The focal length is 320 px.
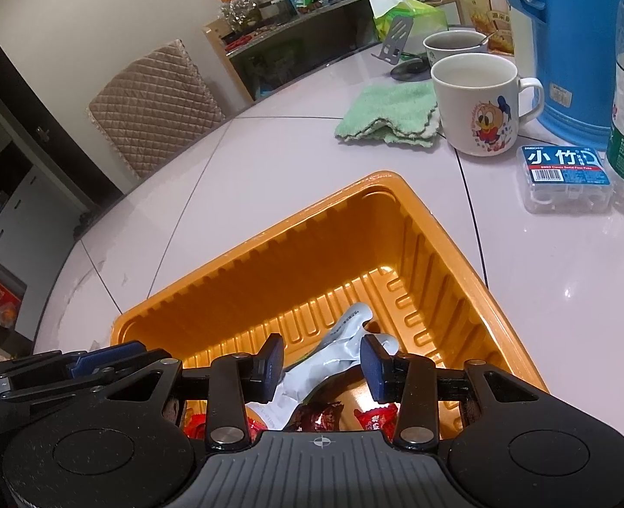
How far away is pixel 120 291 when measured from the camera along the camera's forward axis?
0.403 meters

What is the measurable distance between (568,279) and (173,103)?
1.218 meters

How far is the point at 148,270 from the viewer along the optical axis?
1.309ft

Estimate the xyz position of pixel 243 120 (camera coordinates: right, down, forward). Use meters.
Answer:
(-0.128, -0.247, 0.555)

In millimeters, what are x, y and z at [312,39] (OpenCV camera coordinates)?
(-4, -938, 1192)

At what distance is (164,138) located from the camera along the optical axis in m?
1.079

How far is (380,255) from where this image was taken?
0.818 ft

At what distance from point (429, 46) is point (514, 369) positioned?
1.340 feet

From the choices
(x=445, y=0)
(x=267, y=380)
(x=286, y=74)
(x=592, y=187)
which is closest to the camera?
(x=267, y=380)

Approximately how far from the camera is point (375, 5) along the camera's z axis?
17.32 inches

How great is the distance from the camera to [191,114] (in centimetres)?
105.5

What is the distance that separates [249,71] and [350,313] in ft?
4.031

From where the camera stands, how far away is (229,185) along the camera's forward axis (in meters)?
0.432

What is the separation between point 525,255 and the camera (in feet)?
0.692

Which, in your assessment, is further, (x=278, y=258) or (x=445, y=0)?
(x=445, y=0)

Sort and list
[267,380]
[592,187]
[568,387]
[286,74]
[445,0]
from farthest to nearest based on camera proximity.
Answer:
[286,74], [445,0], [592,187], [568,387], [267,380]

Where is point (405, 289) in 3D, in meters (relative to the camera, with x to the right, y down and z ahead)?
(0.070, 0.026, 0.234)

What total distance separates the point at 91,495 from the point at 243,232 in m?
0.335

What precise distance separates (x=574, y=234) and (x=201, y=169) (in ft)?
1.679

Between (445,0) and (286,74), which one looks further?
(286,74)

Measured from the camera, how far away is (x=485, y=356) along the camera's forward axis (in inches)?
5.52

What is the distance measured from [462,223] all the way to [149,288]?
0.362 m

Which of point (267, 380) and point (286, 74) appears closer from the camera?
point (267, 380)
